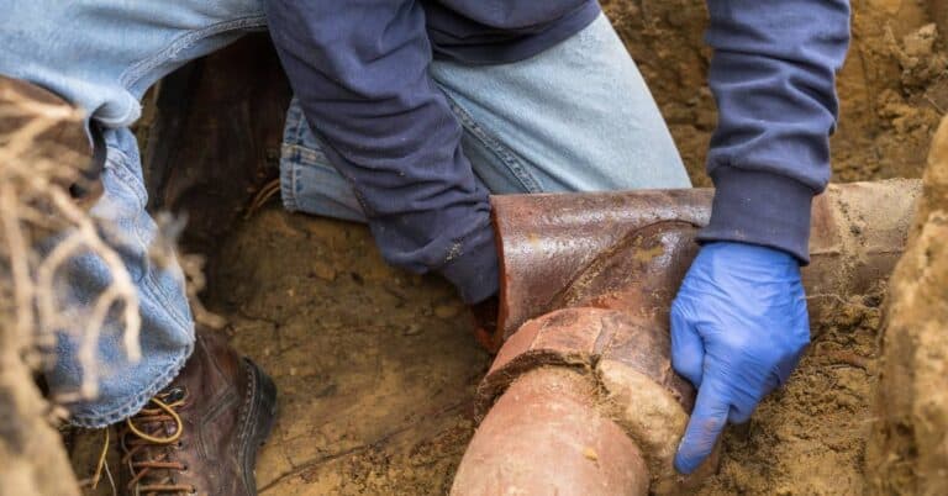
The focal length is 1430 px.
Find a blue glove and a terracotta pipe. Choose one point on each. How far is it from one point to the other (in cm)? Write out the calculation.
Blue glove: pixel (733, 336), depth ≈ 106.8 cm
Terracotta pipe: pixel (632, 217), depth ≈ 115.2 cm
Difference in the image plane ≈ 11.2 cm
Depth difference = 115.2 − 106.8 = 8.4 cm
Total distance = √(difference in the image plane² + depth difference²) = √(11.2² + 8.4²) = 14.0 cm
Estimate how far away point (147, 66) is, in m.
1.182
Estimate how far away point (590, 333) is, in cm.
105.5
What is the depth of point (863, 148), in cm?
148.4
